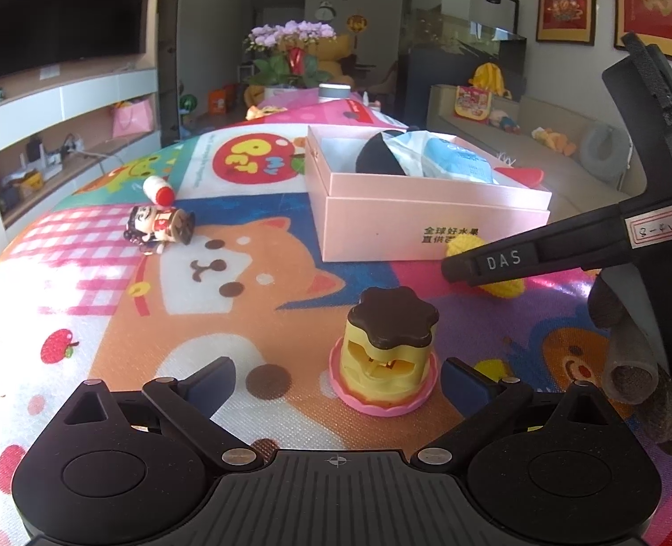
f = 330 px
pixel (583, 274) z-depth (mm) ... 259
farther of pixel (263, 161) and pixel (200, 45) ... pixel (200, 45)
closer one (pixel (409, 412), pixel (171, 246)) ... pixel (409, 412)
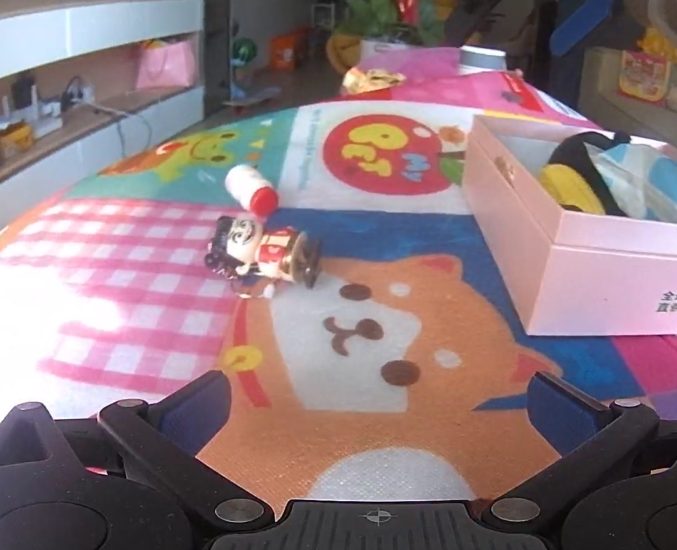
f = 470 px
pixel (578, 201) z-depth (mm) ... 261
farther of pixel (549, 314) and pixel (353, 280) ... pixel (353, 280)
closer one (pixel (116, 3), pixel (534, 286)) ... pixel (534, 286)
